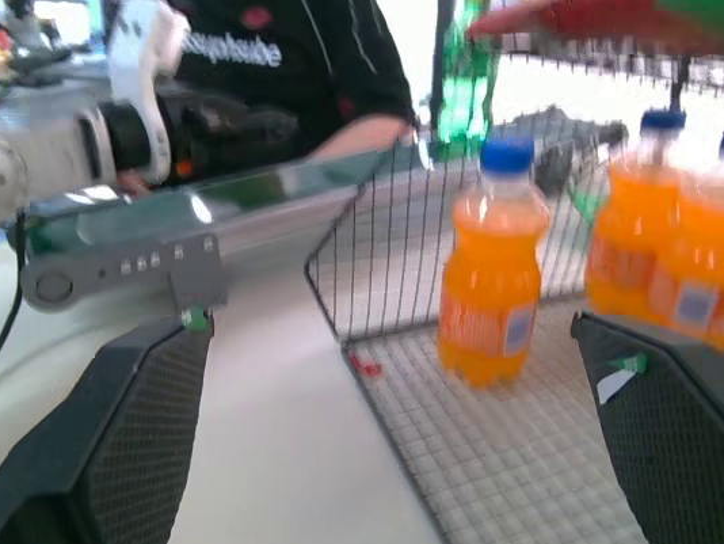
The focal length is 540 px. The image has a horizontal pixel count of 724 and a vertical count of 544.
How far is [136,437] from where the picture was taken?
0.215 feet

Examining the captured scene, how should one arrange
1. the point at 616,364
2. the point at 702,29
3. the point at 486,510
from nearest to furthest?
1. the point at 616,364
2. the point at 702,29
3. the point at 486,510

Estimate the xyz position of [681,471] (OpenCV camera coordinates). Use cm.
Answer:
(4.2, 2.6, 7.0)

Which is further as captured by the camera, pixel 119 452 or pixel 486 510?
pixel 486 510

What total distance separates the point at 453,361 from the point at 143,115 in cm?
27.5

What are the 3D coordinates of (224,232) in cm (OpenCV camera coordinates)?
(-11.1, -3.2, 42.9)

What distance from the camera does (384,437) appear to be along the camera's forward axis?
0.318 metres

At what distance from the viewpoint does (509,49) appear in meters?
0.279

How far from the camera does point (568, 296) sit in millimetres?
435

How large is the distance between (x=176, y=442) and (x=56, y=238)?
14.50 inches

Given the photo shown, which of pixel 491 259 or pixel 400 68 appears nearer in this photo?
pixel 491 259

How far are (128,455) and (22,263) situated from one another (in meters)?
0.388

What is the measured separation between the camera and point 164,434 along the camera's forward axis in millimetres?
74

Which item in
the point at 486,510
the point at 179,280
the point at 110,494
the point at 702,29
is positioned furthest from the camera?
the point at 179,280

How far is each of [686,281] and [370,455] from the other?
23.0 cm

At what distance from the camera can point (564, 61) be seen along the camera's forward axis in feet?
0.856

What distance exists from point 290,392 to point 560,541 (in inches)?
7.14

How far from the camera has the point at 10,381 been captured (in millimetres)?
361

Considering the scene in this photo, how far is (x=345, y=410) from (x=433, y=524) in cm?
9.5

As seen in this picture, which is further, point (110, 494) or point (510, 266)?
point (510, 266)

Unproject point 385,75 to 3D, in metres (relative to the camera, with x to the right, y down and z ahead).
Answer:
(0.036, -0.297, 0.819)

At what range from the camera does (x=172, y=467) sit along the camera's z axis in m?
0.076

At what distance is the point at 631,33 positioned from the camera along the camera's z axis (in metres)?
0.214
